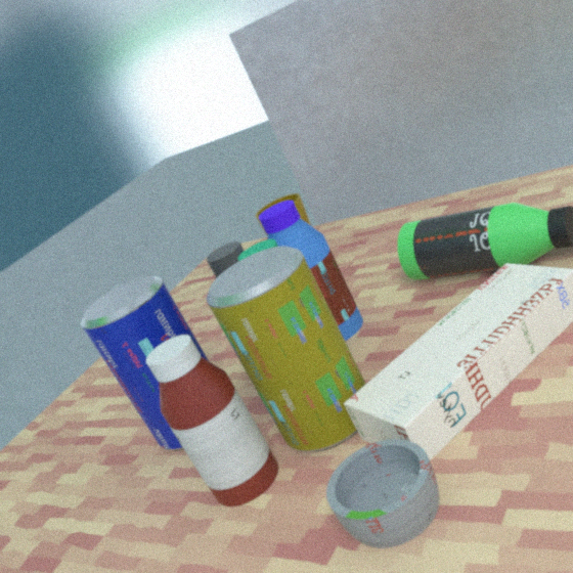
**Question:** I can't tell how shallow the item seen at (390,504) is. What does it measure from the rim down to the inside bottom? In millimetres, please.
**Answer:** 18 millimeters

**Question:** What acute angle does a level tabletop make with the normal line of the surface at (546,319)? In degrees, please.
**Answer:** 0 degrees

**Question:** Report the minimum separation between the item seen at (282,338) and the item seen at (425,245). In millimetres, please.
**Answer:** 130 millimeters

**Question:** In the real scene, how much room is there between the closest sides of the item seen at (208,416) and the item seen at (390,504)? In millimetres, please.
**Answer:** 66 millimeters

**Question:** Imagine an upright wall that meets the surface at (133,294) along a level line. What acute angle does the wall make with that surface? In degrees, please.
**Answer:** 89 degrees

